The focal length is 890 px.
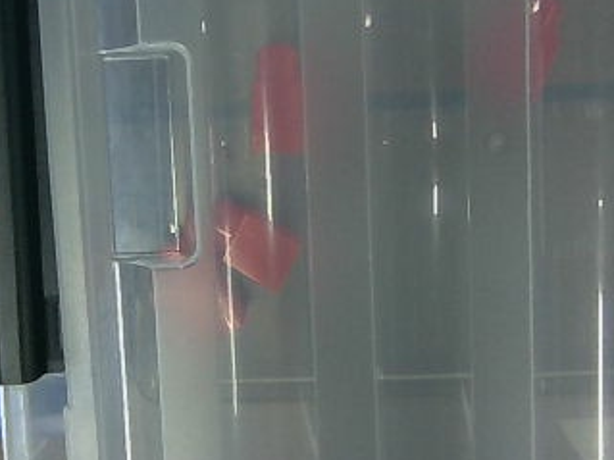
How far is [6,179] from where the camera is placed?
0.326 meters

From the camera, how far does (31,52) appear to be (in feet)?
1.063

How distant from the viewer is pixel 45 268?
340 millimetres

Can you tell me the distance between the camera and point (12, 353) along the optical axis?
0.336 m

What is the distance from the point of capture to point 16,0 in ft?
1.038

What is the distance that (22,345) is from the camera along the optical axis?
0.337 meters

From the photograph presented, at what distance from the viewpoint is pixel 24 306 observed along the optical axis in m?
0.336

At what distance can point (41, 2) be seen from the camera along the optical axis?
1.054ft
